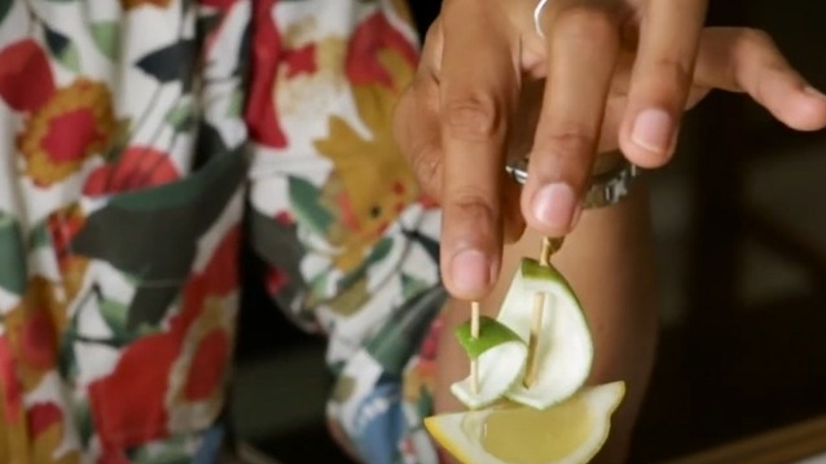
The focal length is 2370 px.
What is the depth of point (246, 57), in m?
0.951
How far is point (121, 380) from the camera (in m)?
0.938
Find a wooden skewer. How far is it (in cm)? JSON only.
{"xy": [535, 331], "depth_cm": 70.6}
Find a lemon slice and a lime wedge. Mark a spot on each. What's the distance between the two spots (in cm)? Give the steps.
Lemon slice: at (531, 436), depth ≈ 71.4 cm
Lime wedge: at (553, 336), depth ≈ 71.5 cm
Offset in the image plane ≈ 3.1 cm
Depth offset = 71.5 - 71.4 = 0.1 cm
Straight-line distance = √(offset in the image plane² + depth offset²) = √(3.1² + 0.1²) = 3.1 cm
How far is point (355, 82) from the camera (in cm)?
96.9
